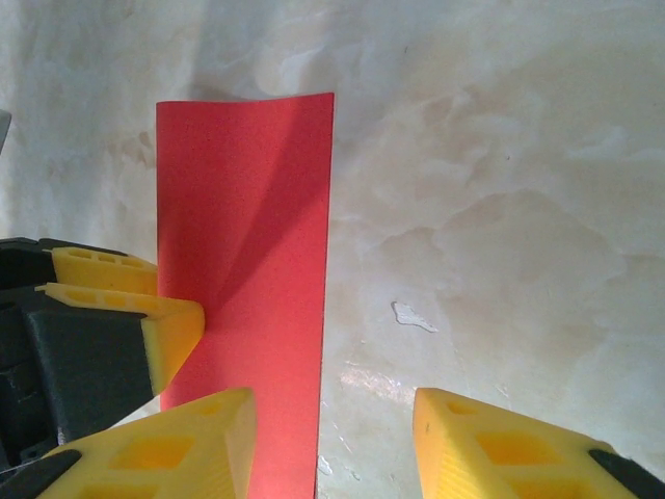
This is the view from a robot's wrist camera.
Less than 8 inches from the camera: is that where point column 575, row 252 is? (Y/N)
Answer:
Y
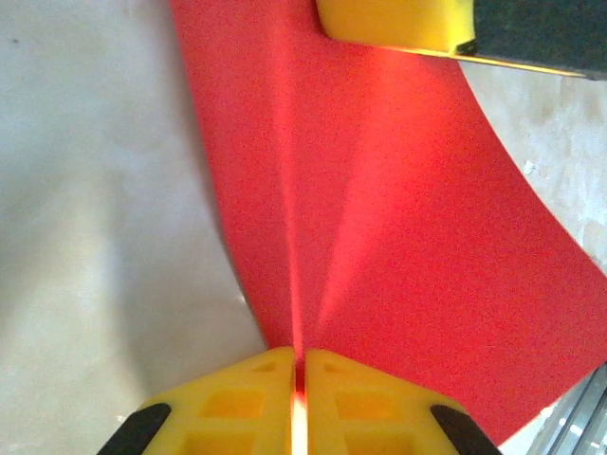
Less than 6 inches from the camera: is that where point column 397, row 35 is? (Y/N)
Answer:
Y
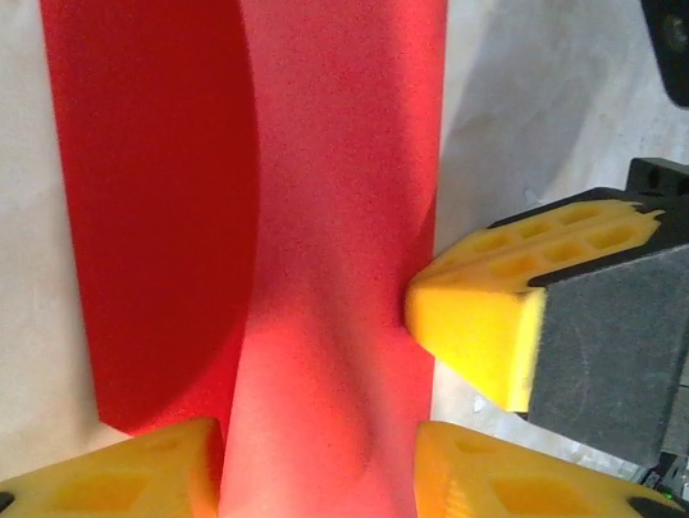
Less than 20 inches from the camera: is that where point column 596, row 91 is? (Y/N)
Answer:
Y
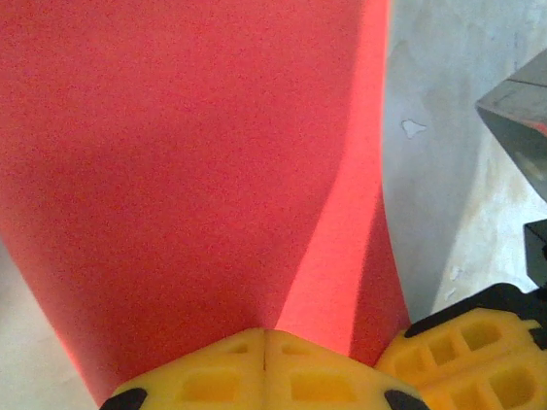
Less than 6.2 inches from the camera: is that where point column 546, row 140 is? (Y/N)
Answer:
Y
